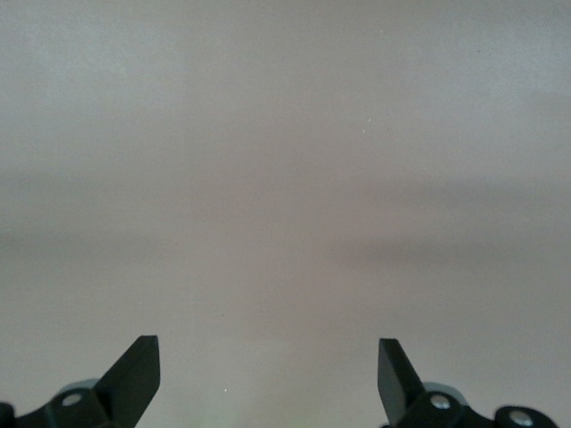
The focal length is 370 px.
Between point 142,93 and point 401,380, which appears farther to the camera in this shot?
point 142,93

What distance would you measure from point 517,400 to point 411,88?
545mm

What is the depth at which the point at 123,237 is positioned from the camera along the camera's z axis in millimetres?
548

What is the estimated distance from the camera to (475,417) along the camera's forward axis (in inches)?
4.08

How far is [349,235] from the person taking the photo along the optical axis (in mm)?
542

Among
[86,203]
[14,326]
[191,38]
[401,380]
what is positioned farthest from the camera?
[14,326]

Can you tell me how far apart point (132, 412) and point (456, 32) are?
53.0 centimetres

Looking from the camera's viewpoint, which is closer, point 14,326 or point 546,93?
point 546,93

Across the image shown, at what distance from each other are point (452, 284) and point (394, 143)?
23.7 cm

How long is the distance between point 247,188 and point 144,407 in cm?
40.5

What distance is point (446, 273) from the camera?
555 mm

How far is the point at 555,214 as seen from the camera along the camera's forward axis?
0.529m

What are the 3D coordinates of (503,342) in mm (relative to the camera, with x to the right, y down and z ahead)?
(349, 207, 586)

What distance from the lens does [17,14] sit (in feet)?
1.546

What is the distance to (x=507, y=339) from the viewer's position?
1.916 feet

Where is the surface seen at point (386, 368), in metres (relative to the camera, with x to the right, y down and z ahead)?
(0.037, 0.056, 0.135)

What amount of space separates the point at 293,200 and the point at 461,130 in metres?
0.249

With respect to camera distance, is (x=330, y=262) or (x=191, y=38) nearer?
(x=191, y=38)

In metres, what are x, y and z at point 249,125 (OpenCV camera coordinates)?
(-0.049, -0.119, 0.503)

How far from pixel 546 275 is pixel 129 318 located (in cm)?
64.3

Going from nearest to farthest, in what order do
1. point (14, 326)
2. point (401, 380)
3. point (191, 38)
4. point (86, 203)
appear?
point (401, 380)
point (191, 38)
point (86, 203)
point (14, 326)

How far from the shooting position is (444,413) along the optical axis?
9.9cm

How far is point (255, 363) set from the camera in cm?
60.2
